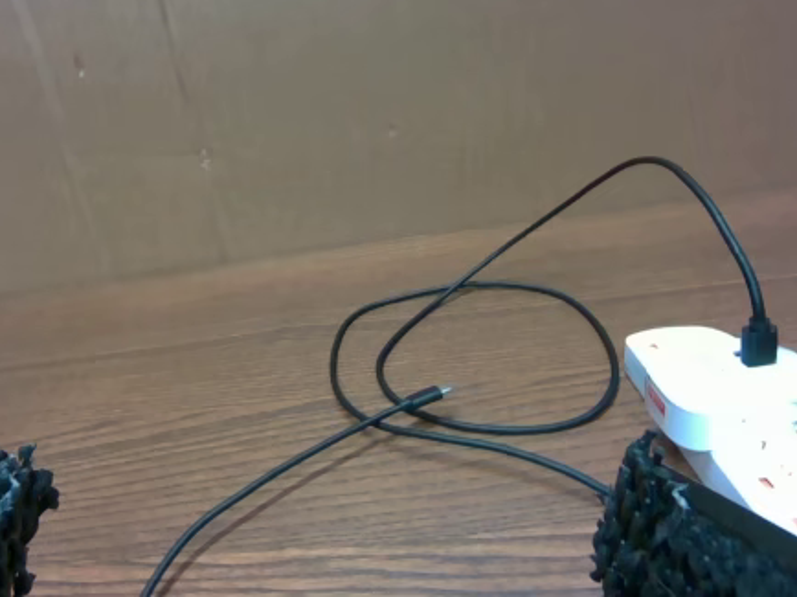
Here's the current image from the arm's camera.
Suppose a toy car drives from the white elongated plastic power strip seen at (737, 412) straight to the photo's left side. Does it have to cross the middle of the photo?
Answer:
yes
If you were moving the white elongated plastic power strip instead, would you move it right or left, as the camera sees it, to put it dead centre?
Answer:
left
To push the connector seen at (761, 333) off the nearer of the photo's left and right edges, which side of it do I poke, left or right?
Answer:
left
